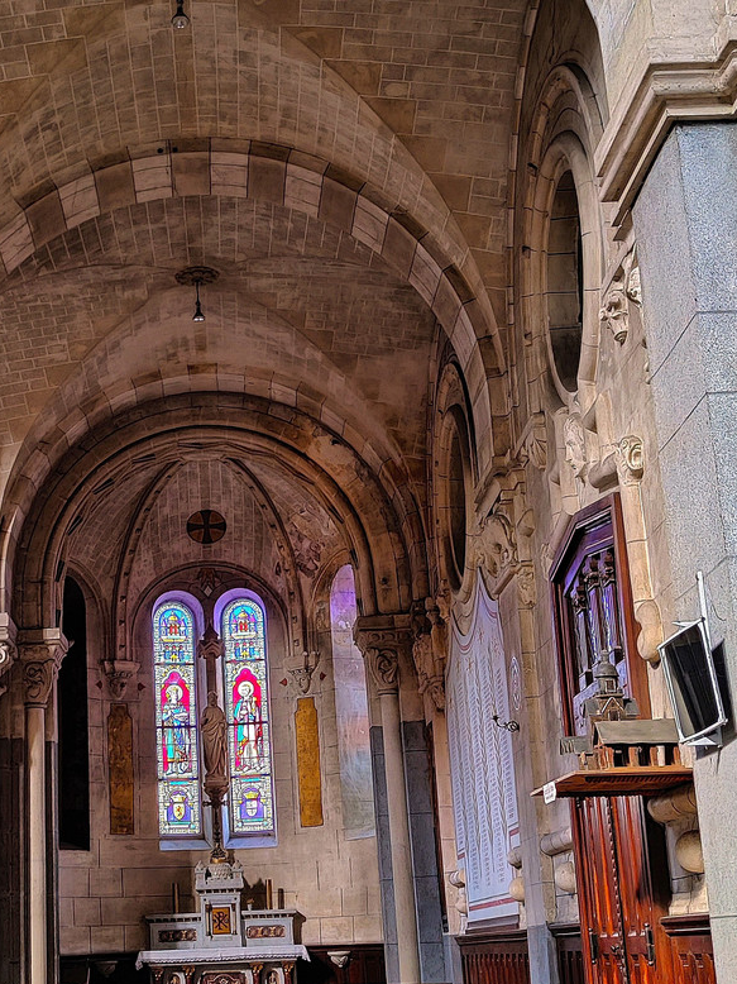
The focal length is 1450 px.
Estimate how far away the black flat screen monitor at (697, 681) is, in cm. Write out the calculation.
Edges: (682, 626), (710, 745)
True span ≈ 37.5 cm
Span in pixels = √((710 − 682)² + (745 − 626)²) = 122 px
Depth = focal length × true span / span in pixels = 1450 × 37.5 / 122 = 445.7 cm
